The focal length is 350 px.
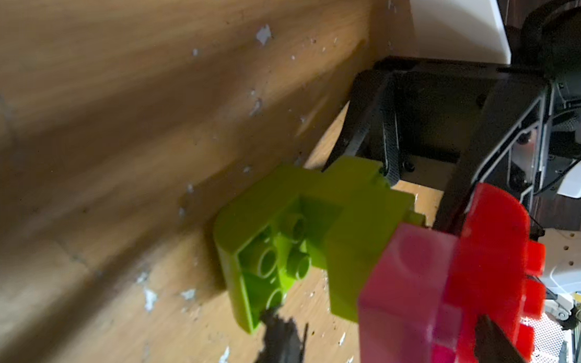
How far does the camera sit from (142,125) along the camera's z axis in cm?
10.1

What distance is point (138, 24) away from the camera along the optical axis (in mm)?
94

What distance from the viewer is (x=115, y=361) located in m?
0.11

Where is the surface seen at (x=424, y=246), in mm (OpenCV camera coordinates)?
(39, 18, 99)

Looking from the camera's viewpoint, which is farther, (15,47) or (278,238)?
(278,238)

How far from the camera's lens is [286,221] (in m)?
0.13

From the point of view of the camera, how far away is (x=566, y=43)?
16.6 cm

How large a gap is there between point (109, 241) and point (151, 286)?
0.065ft

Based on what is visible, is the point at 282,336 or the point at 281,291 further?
the point at 281,291

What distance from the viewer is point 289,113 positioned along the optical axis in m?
0.15

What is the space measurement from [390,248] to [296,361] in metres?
0.04

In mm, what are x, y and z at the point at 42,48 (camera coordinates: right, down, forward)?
(-47, -25, 82)

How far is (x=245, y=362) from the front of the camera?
0.16 m

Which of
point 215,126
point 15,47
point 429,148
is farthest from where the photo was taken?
point 429,148

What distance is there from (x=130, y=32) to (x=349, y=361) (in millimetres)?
242

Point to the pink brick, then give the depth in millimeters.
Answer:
(405, 297), 89 millimeters

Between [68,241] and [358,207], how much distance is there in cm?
7.5

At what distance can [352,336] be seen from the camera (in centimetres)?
26.0
